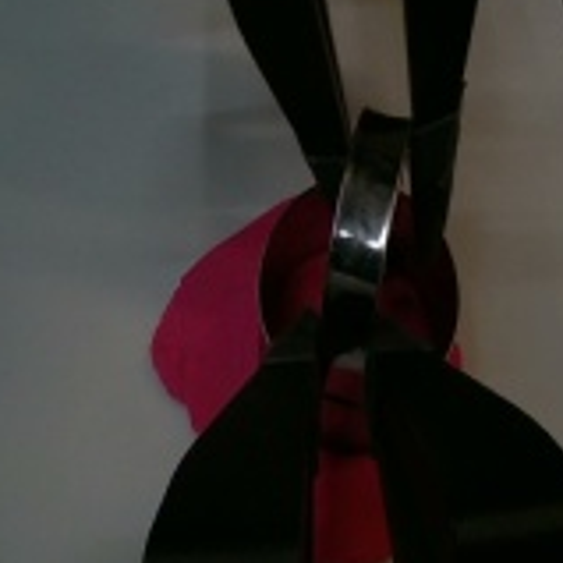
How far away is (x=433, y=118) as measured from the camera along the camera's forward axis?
0.14m

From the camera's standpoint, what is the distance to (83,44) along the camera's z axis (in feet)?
0.77

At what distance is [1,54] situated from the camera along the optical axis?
0.23m

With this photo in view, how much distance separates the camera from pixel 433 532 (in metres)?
0.08

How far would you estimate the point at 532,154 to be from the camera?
205 millimetres

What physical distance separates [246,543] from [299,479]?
16 mm

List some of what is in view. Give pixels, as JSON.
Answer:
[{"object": "cutter", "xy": [362, 192]}]

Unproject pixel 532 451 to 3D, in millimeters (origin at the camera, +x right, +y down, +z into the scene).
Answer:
(40, 21, 85)

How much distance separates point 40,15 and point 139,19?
41mm

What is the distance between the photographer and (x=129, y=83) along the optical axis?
22.7 cm

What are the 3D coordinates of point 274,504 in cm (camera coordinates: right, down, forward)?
(-0.1, 2.5, 8.1)

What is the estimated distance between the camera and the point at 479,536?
0.07 metres

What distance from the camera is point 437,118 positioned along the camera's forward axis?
14.5cm
